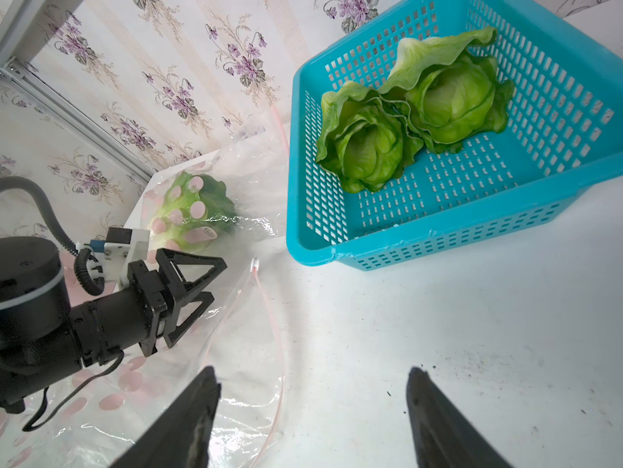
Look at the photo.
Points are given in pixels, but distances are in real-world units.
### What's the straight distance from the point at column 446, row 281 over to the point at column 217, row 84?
About 58.9 centimetres

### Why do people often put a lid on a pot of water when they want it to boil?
The lid keeps the heat in, so the water boils sooner.

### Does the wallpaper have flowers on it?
Yes, it has a floral pattern.

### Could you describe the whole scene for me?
A turquoise plastic basket holding leafy green vegetables sits on a white surface. To the left, a black robot arm with a gripper reaches over a clear plastic bag with pink spots, which has another leafy green in it. Behind them is wallpaper with a purple floral pattern.

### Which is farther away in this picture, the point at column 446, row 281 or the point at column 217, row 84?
The point at column 217, row 84

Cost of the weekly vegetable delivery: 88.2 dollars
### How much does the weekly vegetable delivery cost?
It costs 88.2 dollars.

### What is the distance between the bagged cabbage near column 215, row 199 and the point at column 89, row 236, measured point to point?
About 55.9 centimetres

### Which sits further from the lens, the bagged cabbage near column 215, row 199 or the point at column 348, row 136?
The bagged cabbage near column 215, row 199

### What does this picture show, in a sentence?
It shows a robot arm on a white table beside a basket of leafy green vegetables and a clear spotted plastic bag.

